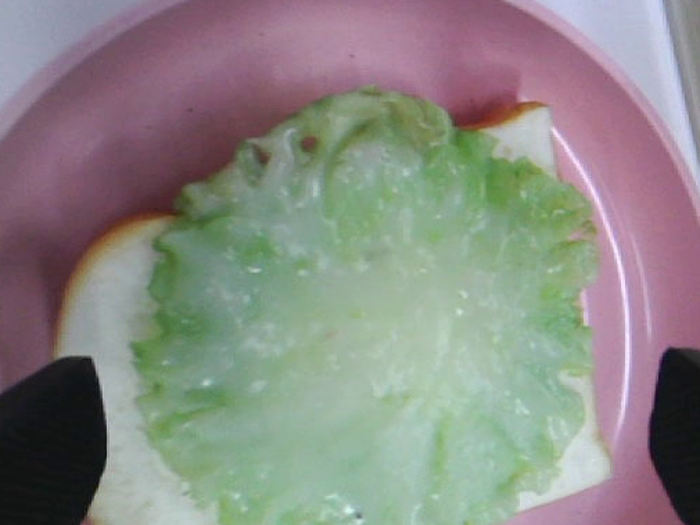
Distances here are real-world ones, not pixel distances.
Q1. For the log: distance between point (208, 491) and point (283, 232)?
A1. roughly 5.8 cm

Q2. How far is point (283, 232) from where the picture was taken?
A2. roughly 15.0 cm

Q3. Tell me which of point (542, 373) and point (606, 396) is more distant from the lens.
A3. point (606, 396)

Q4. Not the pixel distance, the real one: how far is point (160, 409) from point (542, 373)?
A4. roughly 9.6 cm

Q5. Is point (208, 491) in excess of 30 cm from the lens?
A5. no

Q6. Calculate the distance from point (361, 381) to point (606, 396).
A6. roughly 9.4 cm

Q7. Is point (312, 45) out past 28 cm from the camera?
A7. no

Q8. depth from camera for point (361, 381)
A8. roughly 16.2 cm

